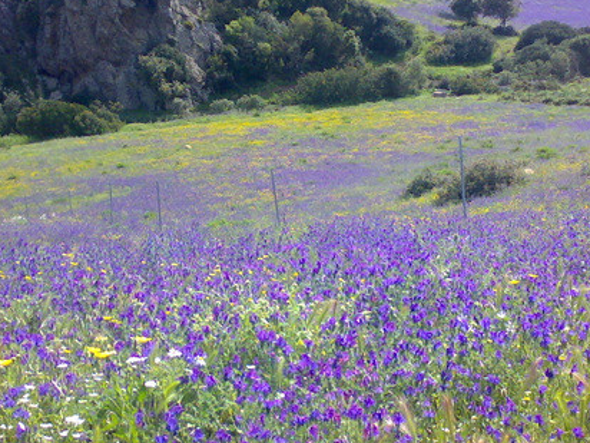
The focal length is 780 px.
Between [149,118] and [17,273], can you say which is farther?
[149,118]

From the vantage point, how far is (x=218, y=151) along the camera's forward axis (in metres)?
33.4

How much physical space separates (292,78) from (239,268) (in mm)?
53957

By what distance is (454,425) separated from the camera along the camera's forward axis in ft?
11.0

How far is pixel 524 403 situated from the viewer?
3.71m

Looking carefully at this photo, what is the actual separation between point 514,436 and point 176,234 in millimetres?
8260

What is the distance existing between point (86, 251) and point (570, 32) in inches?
2249

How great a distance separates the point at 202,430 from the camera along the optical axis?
360 cm

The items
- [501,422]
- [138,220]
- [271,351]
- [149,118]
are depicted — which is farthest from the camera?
[149,118]

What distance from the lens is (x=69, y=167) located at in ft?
107

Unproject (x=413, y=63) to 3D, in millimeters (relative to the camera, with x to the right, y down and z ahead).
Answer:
(8070, -10793, 52949)

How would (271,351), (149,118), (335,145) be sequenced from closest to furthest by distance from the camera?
(271,351) < (335,145) < (149,118)

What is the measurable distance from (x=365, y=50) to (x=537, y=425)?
61.3 metres

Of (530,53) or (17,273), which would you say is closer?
(17,273)

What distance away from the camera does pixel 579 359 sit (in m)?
3.79

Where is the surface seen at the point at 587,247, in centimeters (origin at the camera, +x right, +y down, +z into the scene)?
(257, 22, 696)

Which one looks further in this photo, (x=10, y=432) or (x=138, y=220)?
(x=138, y=220)

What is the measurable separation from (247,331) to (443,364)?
1142mm

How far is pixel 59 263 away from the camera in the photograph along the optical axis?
8.36 m

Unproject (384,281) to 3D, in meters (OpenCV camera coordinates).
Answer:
(0.62, 0.41, 5.49)

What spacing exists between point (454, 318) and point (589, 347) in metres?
0.70

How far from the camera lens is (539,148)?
26.4 metres

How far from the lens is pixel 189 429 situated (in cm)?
358
